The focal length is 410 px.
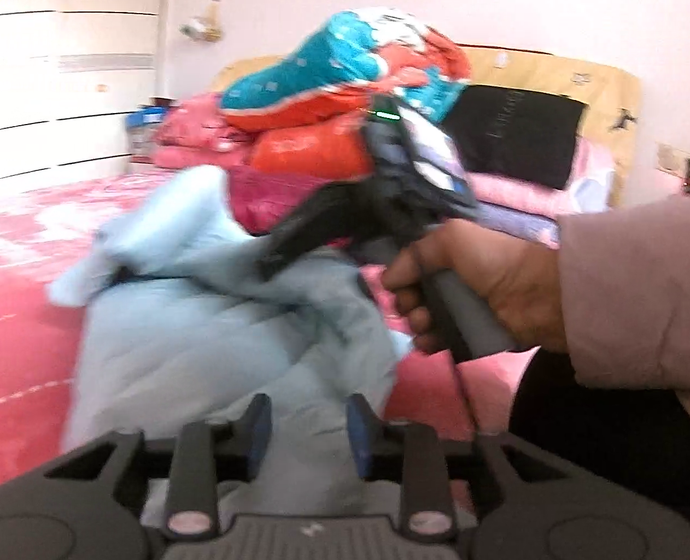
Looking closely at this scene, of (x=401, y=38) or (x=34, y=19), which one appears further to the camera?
(x=34, y=19)

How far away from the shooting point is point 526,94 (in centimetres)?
89.7

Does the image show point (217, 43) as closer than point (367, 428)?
No

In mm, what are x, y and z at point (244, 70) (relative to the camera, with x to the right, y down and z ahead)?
(-462, -1015, 1734)

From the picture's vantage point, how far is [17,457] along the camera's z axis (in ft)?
0.591

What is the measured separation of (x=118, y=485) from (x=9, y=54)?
2.575m

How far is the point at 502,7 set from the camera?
1.095 m

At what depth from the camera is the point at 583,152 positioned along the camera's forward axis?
86.8 centimetres

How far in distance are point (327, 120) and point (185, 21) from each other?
186.1 centimetres

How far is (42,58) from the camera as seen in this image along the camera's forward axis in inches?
61.95

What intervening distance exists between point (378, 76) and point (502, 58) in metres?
0.526

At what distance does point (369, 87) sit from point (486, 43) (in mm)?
642

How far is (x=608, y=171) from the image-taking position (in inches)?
33.83

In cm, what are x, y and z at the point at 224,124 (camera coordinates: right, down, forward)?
(-39.1, -52.2, 125.0)

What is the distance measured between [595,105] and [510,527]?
1265 millimetres

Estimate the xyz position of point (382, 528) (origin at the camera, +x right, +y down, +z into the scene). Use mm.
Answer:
(7, 40, 57)

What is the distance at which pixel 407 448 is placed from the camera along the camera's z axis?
86mm

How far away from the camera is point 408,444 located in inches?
3.50

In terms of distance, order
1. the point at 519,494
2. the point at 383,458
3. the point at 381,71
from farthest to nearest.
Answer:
1. the point at 381,71
2. the point at 383,458
3. the point at 519,494

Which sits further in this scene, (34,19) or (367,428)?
(34,19)

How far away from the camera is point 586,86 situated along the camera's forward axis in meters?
0.956

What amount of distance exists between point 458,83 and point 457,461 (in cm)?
116.6

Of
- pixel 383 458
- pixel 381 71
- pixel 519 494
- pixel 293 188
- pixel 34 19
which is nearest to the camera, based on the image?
pixel 519 494
